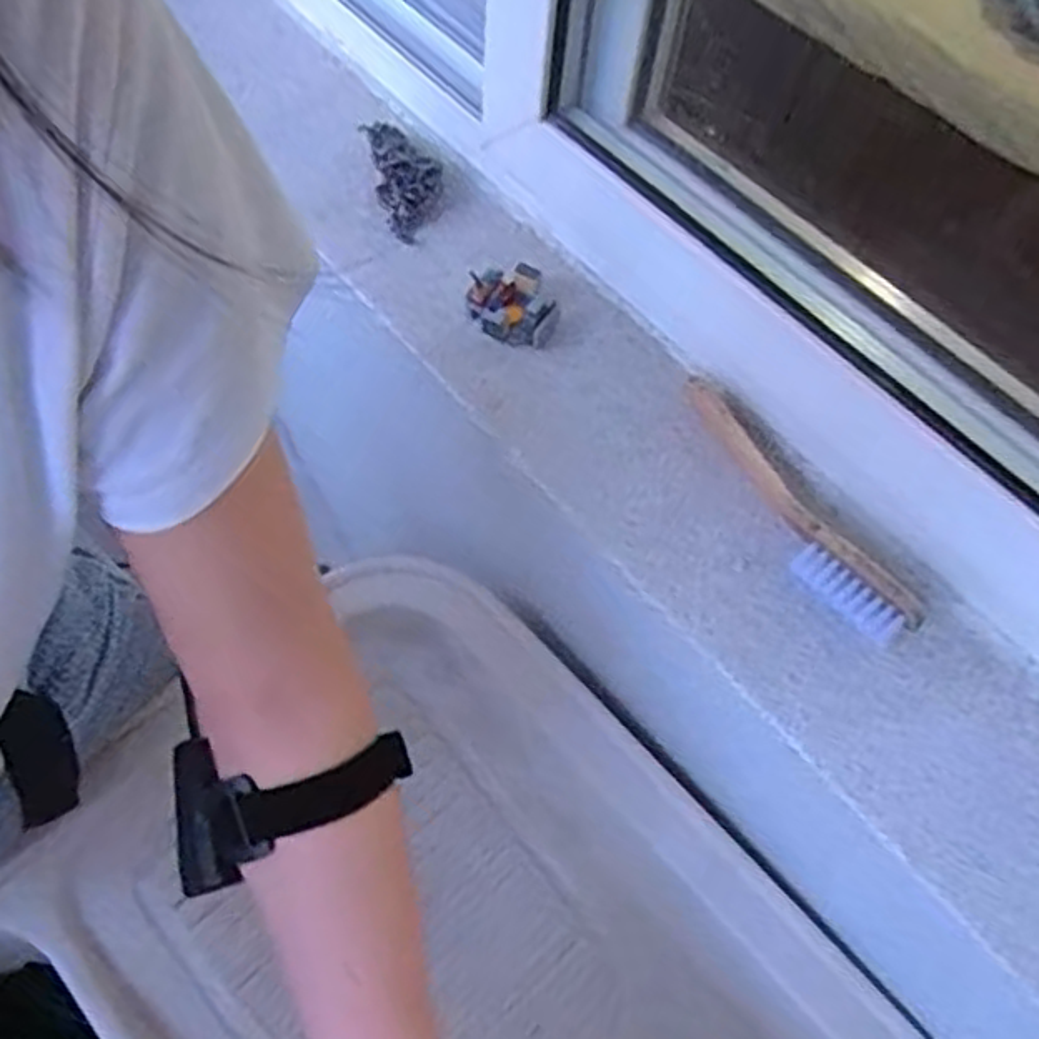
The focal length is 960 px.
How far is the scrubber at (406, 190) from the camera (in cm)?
72.1
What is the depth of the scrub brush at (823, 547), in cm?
58.1
